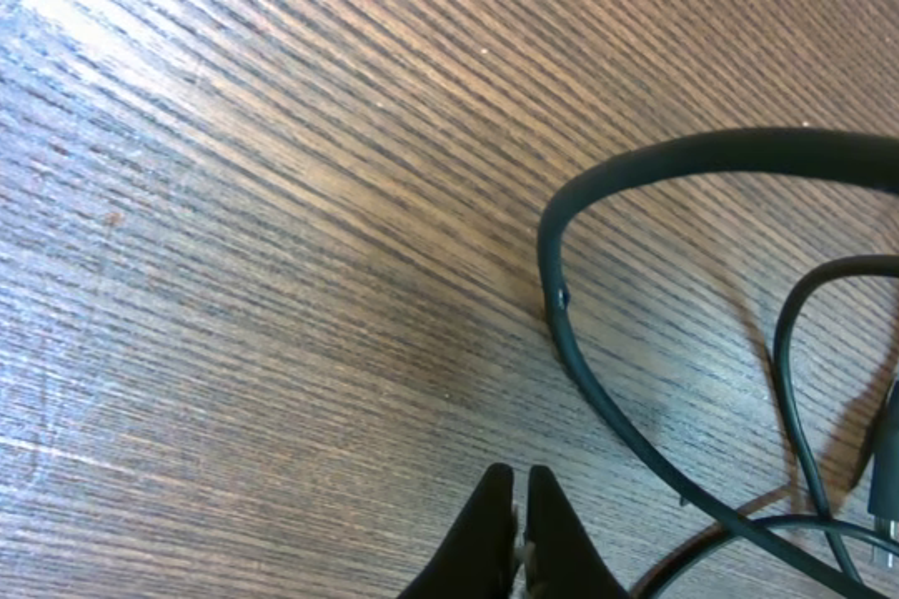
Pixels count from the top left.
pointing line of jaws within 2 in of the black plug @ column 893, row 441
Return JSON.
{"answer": false}
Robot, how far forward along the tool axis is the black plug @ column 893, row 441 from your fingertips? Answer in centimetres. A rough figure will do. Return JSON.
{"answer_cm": 5}
